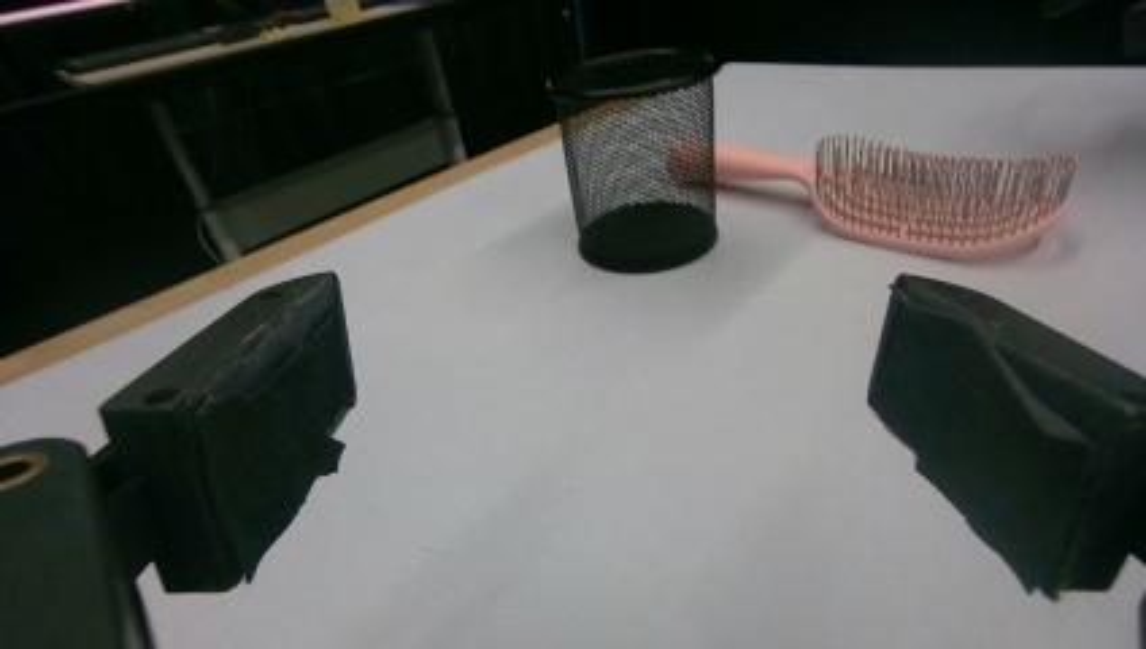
<question>Suppose a light puff of air blows the cup slightly toward the camera's right. Do the cup and the pink hairbrush end up closer together or further apart?
[A] further apart [B] closer together</question>
<answer>[B]</answer>
<question>Explaining to a person looking back at the camera: is the pink hairbrush on their left or right relative to the cup?
[A] right [B] left</question>
<answer>[B]</answer>
<question>If a waterline drawn on the image rose steadily from its bottom edge, which of the cup or the pink hairbrush would it reach last?
[A] the cup [B] the pink hairbrush</question>
<answer>[A]</answer>
<question>In a coordinate system for this image where y increases upward, would the pink hairbrush get a lower y value than the cup?
[A] yes [B] no</question>
<answer>[A]</answer>
